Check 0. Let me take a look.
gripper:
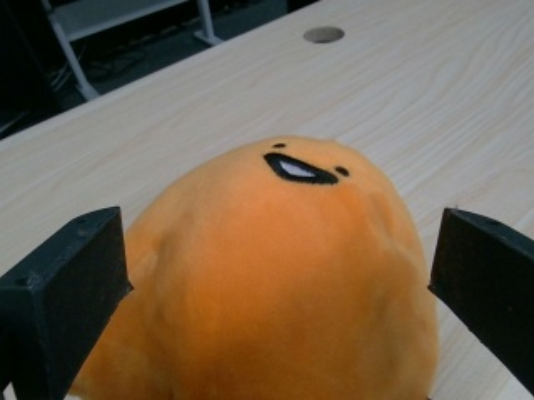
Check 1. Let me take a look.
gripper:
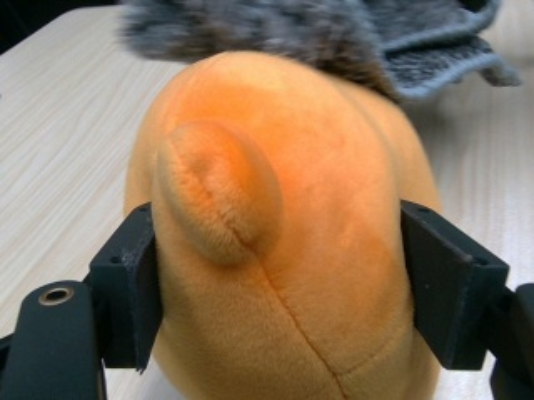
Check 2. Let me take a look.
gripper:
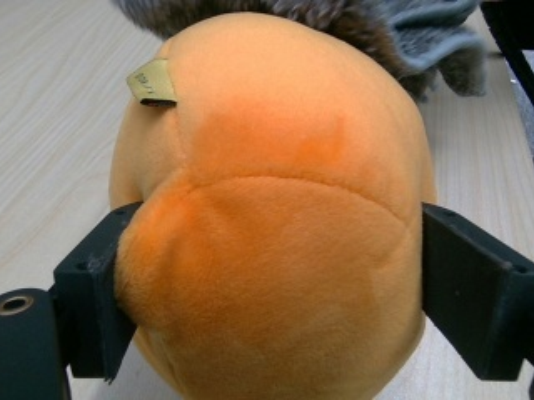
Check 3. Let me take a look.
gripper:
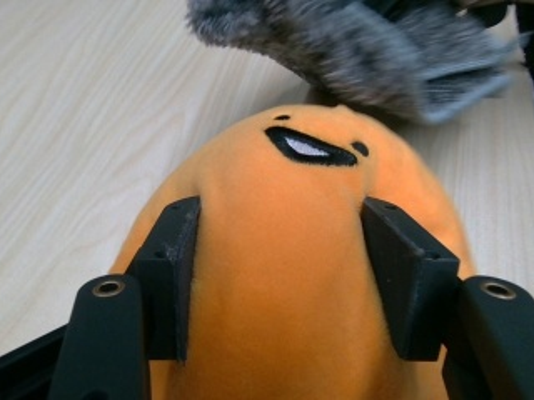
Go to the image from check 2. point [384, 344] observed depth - 7.7 centimeters.
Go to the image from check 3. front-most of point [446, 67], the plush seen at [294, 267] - The plush seen at [294, 267].
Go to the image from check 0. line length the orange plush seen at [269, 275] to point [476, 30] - 44.5 centimeters.
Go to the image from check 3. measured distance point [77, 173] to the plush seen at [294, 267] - 19.3 centimeters.
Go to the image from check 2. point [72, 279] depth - 6.3 centimeters.
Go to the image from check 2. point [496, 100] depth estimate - 25.2 centimeters.
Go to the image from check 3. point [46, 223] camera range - 20.9 centimeters.
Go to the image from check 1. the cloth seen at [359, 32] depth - 12.2 centimeters.
